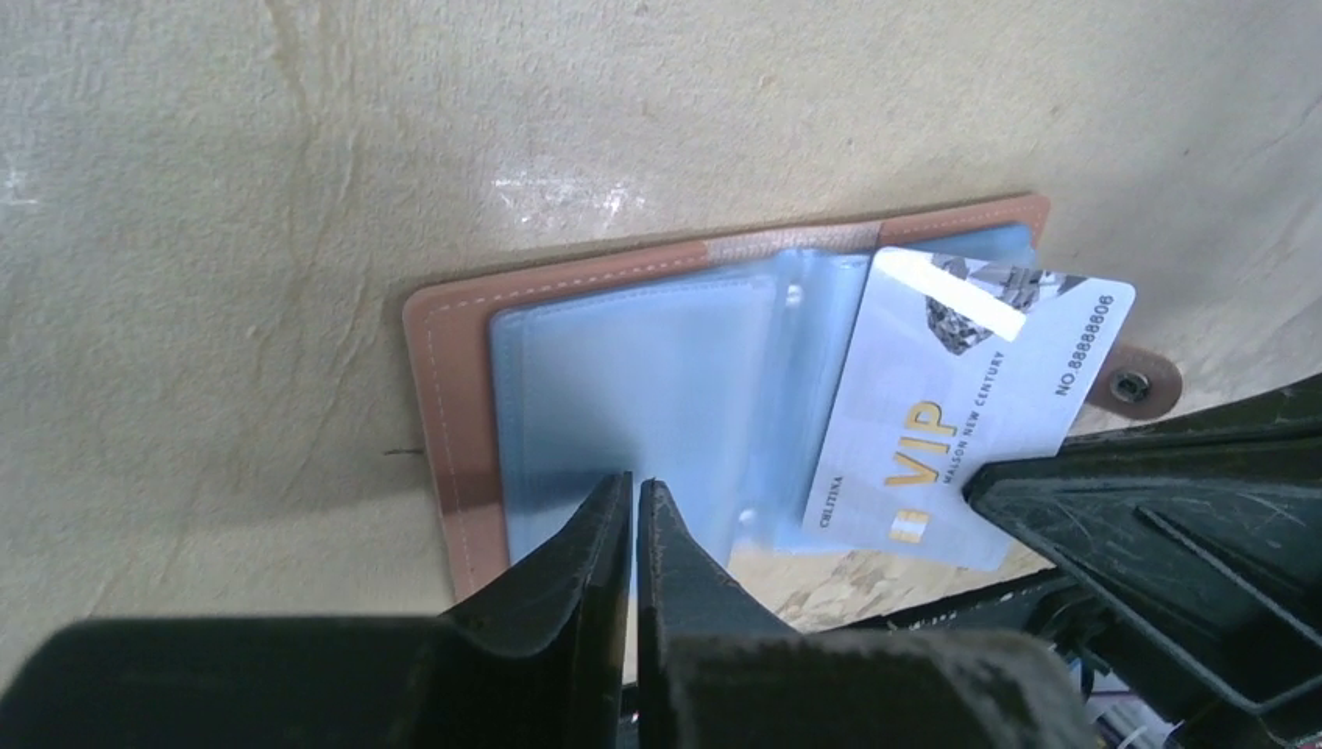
### gripper aperture needed for the pale credit card at (984,336), in millimeters? Just the number.
54

